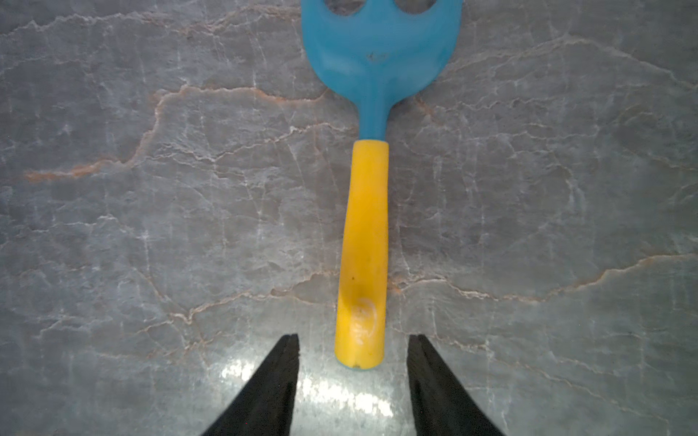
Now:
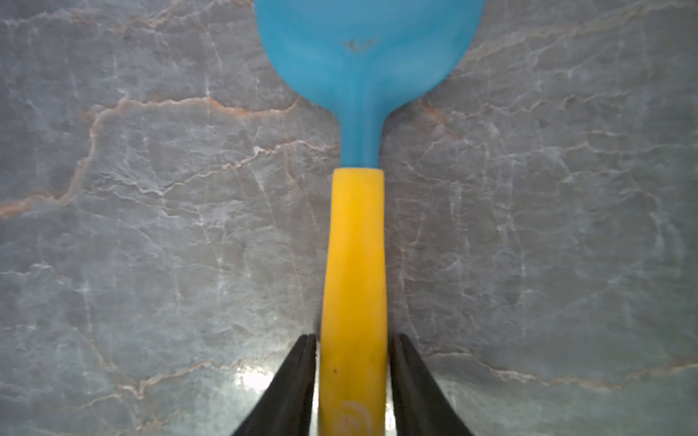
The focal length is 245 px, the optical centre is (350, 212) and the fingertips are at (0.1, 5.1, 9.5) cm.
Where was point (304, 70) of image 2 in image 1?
[335, 71]
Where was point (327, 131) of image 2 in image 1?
[346, 117]
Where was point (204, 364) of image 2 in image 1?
[244, 294]
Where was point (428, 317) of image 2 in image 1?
[415, 254]
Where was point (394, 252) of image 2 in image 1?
[393, 206]
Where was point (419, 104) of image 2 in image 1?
[413, 100]
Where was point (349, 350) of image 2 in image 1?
[363, 263]
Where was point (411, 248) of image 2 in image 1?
[405, 204]
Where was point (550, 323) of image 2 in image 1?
[500, 257]
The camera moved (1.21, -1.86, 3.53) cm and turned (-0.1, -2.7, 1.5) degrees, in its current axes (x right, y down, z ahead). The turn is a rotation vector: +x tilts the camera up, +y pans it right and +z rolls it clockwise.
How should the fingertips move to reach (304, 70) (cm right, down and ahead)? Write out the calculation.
In image 1: (335, 71)
Lens distortion: small
Without the rotation = (335, 71) rotated by (0.1, 2.7, -1.5) degrees = (343, 71)
Disparity in x = 343 − 304 = 39 px
Pixels from centre = 343 − 350 = -7 px
Depth = (focal length × move right − pixels from centre × move ahead) / disparity = (245 × 1.21 − (-7) × 3.53) / 39 = (296.45 − (-24.71)) / 39 = 321.16 / 39 = 8.2 cm
Right of the camera ≈ -1.5 cm
Down from the camera ≈ -4.5 cm
Offset = (right, down, depth) − fingertips = (-1.5, -4.5, 8.2) − (0.1, 5.1, 9.5) = (-1.6, -9.6, -1.3) cm
Between the fingers? no
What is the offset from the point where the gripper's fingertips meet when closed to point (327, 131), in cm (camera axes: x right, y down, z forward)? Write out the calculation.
In image 1: (346, 117)
Lens distortion: small
Without the rotation = (346, 117) rotated by (0.1, 2.7, -1.5) degrees = (355, 116)
Disparity in x = 355 − 327 = 28 px
Pixels from centre = 355 − 350 = 5 px
Depth = (focal length × move right − pixels from centre × move ahead) / disparity = (245 × 1.21 − 5 × 3.53) / 28 = (296.45 − 17.65) / 28 = 278.8 / 28 = 10.0 cm
Right of the camera ≈ -1.0 cm
Down from the camera ≈ -3.0 cm
Offset = (right, down, depth) − fingertips = (-1.0, -3.0, 10.0) − (0.1, 5.1, 9.5) = (-1.1, -8.1, 0.5) cm
Between the fingers? no
